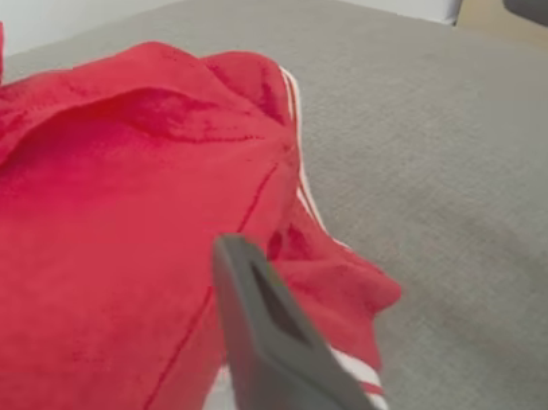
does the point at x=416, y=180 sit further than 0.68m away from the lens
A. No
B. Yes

A.

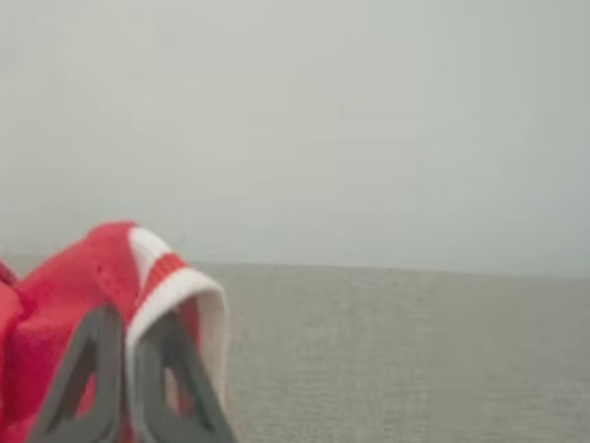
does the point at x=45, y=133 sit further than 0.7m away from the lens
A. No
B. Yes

A.

